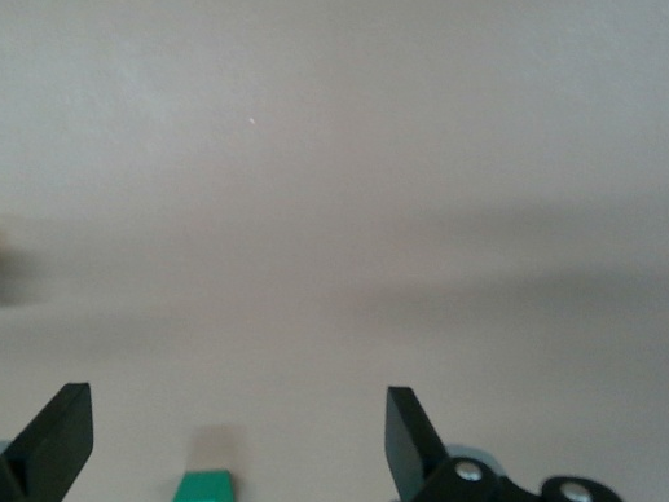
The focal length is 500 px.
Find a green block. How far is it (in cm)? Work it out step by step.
Location: (203, 500)
Endpoints: (175, 497), (233, 497)
Span in pixels = 233 - 175 = 58 px
Real span ~ 6.0 cm
Distance from the camera = focal length * real span / span in pixels = 500 * 6.0 / 58 = 51.7 cm
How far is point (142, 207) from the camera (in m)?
0.493
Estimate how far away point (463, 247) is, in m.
0.463
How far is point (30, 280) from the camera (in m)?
0.520
